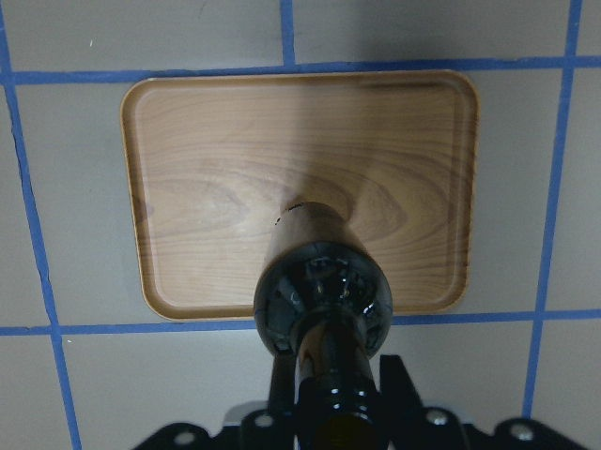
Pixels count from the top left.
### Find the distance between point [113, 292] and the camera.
Roughly 42.3 centimeters.

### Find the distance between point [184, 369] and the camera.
Roughly 44.7 centimeters.

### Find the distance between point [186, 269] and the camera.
Roughly 41.7 centimeters.

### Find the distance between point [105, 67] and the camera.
Roughly 37.0 centimeters.

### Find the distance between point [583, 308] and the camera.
Roughly 43.6 centimeters.

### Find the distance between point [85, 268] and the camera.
Roughly 41.6 centimeters.

